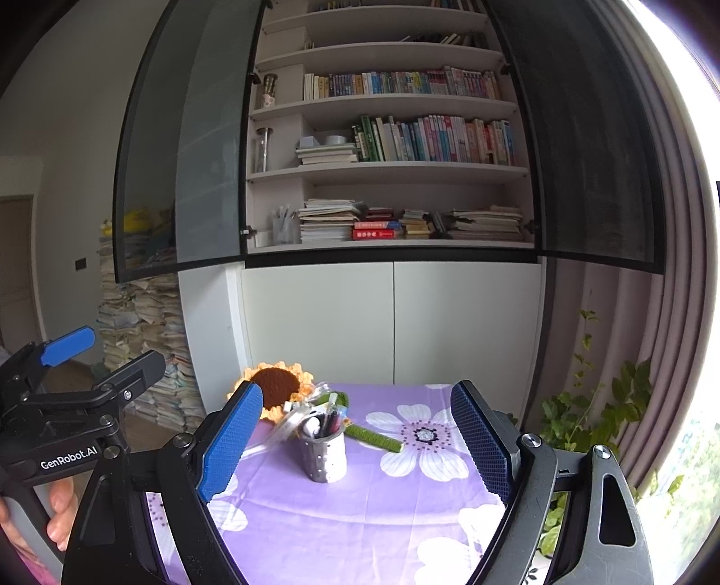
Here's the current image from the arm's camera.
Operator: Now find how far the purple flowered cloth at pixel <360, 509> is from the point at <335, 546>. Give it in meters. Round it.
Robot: 0.08m
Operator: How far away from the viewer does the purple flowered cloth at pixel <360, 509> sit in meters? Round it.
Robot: 0.33m
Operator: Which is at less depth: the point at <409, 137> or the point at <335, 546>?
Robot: the point at <335, 546>
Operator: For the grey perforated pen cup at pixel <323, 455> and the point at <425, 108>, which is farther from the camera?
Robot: the point at <425, 108>
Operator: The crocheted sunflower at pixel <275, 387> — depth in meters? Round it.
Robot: 0.58m
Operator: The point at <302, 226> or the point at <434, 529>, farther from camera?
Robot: the point at <302, 226>
